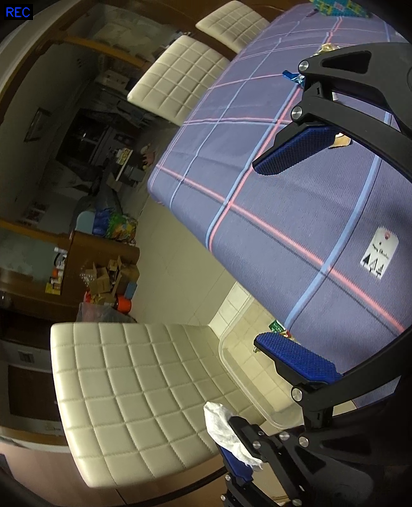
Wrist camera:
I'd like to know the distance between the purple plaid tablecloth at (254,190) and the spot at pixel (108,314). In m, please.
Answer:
2.148 metres.
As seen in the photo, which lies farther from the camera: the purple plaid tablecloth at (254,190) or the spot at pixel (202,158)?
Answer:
The spot at pixel (202,158).
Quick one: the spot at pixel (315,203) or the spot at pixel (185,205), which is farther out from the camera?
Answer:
The spot at pixel (185,205).
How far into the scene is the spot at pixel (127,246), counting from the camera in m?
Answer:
2.263 metres.
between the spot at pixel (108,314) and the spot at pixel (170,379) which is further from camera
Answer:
The spot at pixel (108,314).
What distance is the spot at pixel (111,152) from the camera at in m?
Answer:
4.796 metres.
